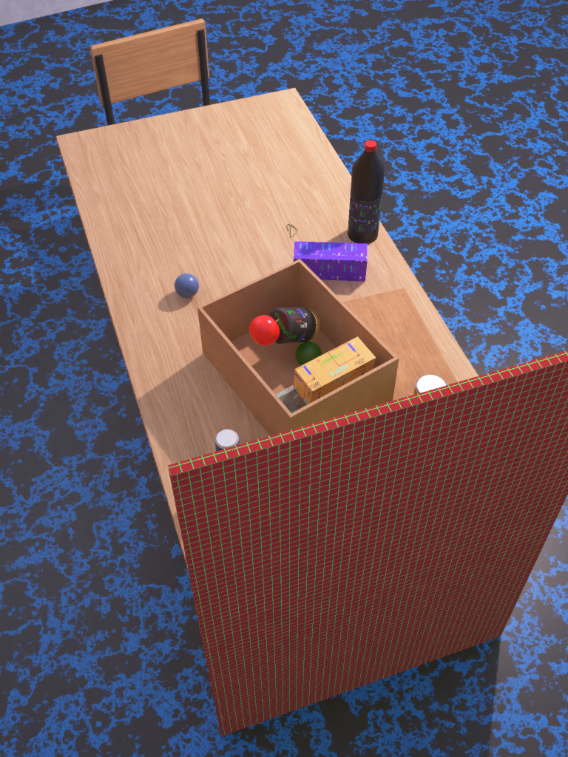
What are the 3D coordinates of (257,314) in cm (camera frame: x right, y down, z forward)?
(-6.8, -16.5, 223.2)

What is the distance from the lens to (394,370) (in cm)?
200.9

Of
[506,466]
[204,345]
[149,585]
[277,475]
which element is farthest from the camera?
[149,585]

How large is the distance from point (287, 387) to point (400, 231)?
1.69 m

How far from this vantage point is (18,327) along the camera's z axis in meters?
3.30

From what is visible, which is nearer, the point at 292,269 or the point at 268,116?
the point at 292,269

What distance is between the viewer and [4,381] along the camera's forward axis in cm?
313.2

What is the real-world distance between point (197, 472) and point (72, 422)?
69.38 inches

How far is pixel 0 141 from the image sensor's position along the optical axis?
404.6 cm

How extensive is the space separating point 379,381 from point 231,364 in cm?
35.0

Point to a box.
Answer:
(333, 259)

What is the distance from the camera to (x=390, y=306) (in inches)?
91.38

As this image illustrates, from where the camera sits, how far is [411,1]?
4.86m

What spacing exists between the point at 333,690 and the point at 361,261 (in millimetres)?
1172

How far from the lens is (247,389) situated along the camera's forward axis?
2.04 metres

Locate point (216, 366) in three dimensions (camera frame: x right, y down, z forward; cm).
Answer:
(-17.0, -3.1, 217.1)

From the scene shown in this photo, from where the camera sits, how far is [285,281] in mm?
2207

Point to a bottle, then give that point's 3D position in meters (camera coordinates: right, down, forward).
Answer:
(366, 196), at (0.223, -0.494, 2.346)

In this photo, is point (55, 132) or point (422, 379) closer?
point (422, 379)
